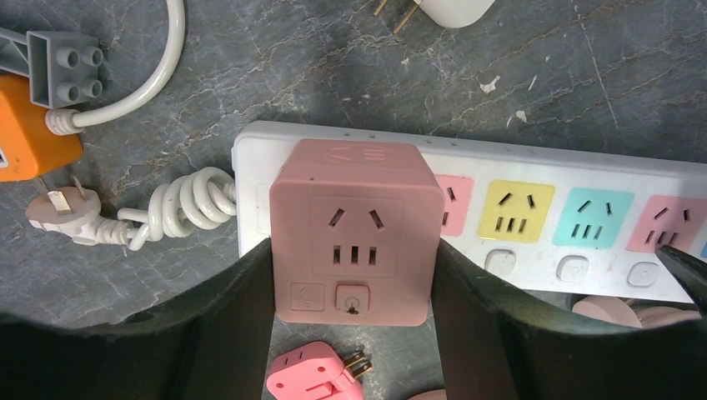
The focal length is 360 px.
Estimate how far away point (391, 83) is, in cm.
18.9
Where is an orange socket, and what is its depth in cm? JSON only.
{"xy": [35, 152], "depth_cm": 17.6}
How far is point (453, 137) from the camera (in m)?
0.201
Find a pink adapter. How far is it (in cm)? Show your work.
Pixel: (357, 196)
Edge pixels: (271, 229), (440, 235)
Size in pixels = √((440 - 271)² + (235 - 229)²) = 169 px
Real size ≈ 5.8 cm
Distance = focal length × real size / size in pixels = 360 × 5.8 / 169 = 12.4 cm
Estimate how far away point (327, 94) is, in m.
0.192
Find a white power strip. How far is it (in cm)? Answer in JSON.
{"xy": [604, 270], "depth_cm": 20.1}
